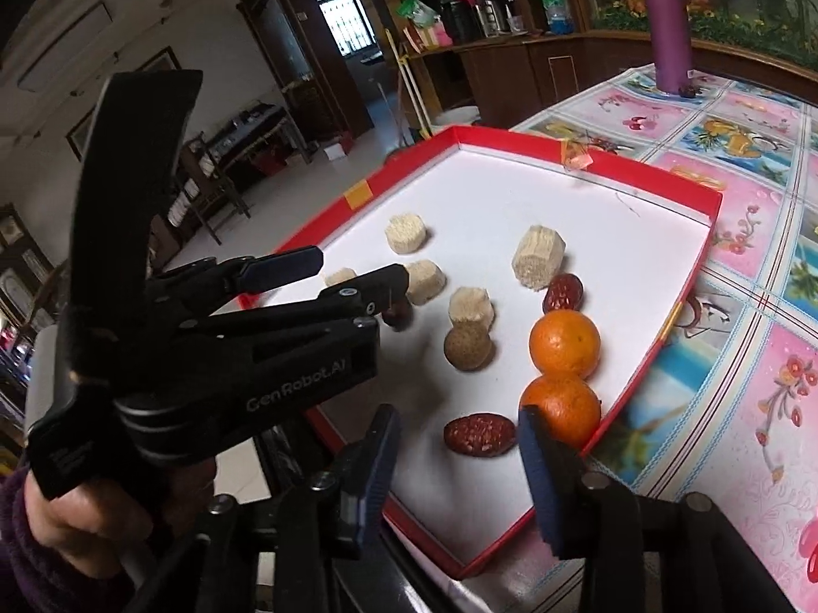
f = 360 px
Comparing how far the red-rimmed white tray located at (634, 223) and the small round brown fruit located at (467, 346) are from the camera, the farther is the red-rimmed white tray.
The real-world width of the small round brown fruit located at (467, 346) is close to 2 cm.
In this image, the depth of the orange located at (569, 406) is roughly 12 cm.
